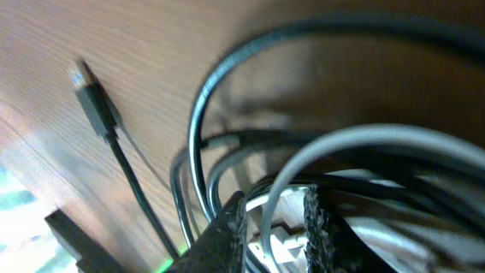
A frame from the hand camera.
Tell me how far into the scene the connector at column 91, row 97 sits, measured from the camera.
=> 14.8cm
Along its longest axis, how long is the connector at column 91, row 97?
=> 4.6cm
